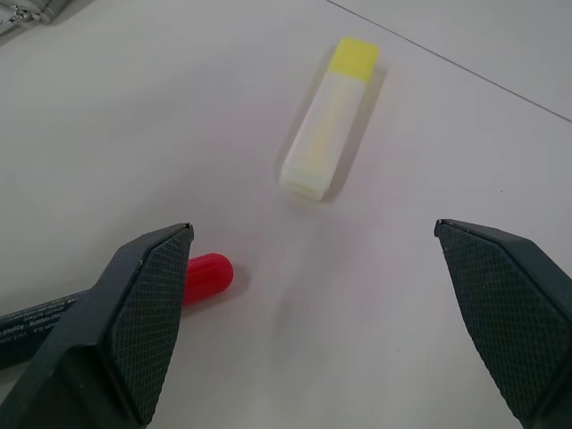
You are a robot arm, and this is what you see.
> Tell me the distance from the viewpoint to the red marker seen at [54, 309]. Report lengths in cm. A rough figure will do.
Maybe 12 cm.
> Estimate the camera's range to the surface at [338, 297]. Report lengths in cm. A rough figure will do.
15 cm, roughly.
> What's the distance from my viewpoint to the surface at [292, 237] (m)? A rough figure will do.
Depth: 0.16 m.
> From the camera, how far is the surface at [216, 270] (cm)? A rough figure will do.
The depth is 13 cm.
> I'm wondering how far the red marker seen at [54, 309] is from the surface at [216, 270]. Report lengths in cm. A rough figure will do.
My estimate is 6 cm.
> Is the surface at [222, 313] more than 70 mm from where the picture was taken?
yes
